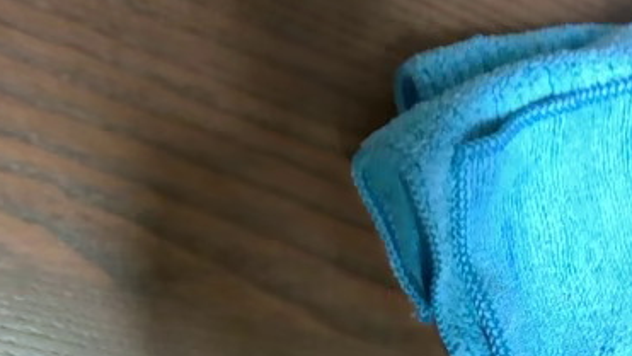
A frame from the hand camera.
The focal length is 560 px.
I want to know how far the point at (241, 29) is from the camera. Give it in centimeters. 18.7 cm
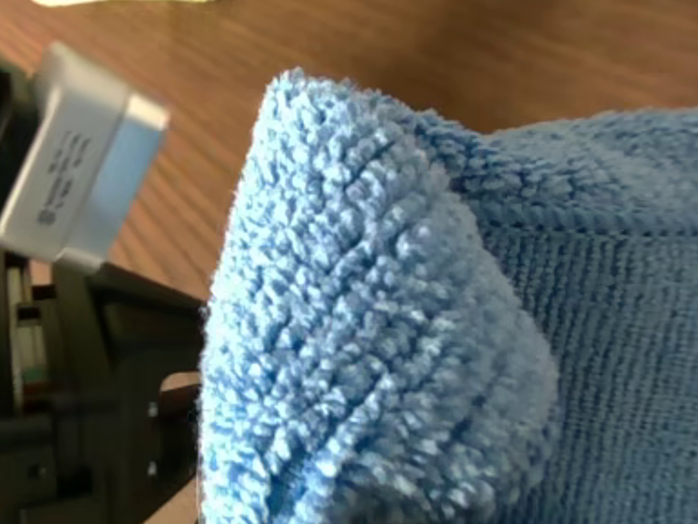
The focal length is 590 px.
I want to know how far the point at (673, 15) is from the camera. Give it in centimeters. 16.4 cm
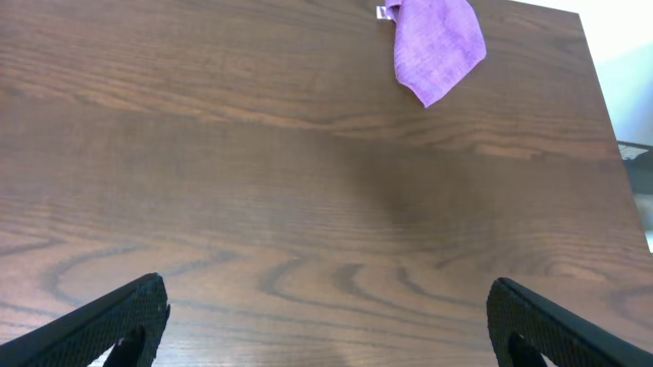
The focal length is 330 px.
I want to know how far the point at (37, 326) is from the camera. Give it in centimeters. 34.5 cm
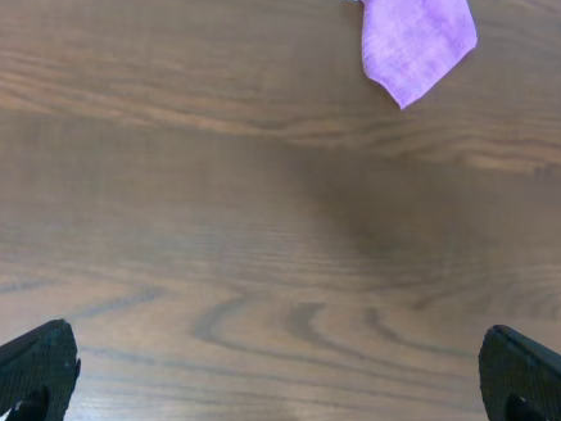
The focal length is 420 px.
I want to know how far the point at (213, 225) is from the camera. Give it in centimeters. 43.3 cm
